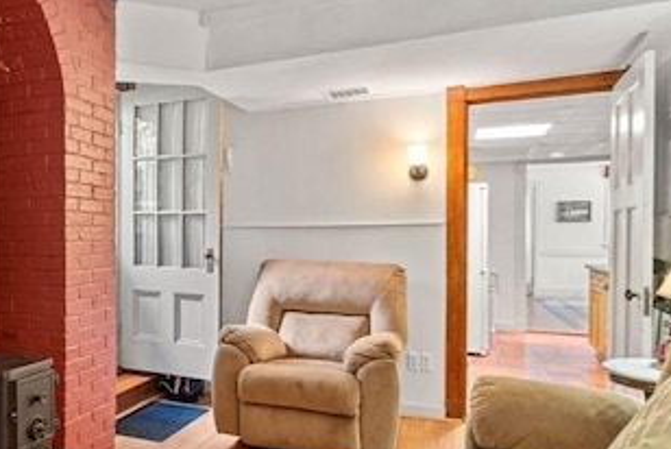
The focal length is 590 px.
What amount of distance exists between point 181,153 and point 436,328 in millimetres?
2184

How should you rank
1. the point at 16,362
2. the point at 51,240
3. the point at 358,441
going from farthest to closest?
the point at 358,441, the point at 51,240, the point at 16,362

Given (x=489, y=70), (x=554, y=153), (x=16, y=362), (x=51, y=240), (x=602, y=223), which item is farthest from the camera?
(x=602, y=223)

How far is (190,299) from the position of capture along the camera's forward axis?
417 centimetres

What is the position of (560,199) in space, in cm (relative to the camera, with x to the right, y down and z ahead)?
(340, -38, 1025)

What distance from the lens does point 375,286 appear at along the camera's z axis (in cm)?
373

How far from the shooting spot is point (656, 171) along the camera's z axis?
11.6 feet

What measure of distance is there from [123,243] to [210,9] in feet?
6.47

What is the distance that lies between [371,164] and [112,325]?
6.93ft

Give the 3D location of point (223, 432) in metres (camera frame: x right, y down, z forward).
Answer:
(-0.63, 1.14, 3.13)

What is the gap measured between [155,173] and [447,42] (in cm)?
235

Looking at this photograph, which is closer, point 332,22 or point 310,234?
point 332,22

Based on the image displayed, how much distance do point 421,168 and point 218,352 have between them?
1.80 metres

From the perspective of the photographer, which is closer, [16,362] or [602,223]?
[16,362]

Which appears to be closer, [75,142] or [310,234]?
[75,142]

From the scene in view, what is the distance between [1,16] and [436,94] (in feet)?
8.86

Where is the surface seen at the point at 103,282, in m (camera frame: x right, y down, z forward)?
(-1.16, 0.29, 2.75)

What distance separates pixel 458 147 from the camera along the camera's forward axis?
13.1 ft

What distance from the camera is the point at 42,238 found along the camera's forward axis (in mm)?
2477

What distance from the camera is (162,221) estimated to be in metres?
4.32

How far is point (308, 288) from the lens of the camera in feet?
12.5

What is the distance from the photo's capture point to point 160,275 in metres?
4.23

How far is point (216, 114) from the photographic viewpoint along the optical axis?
13.9 feet
